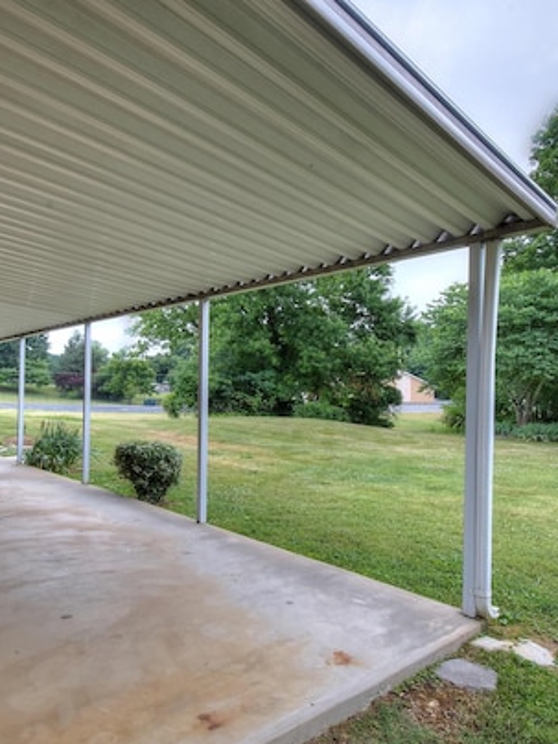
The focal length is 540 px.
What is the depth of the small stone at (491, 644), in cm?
297.5
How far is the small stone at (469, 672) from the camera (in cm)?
265.4
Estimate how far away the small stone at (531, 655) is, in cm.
288.9
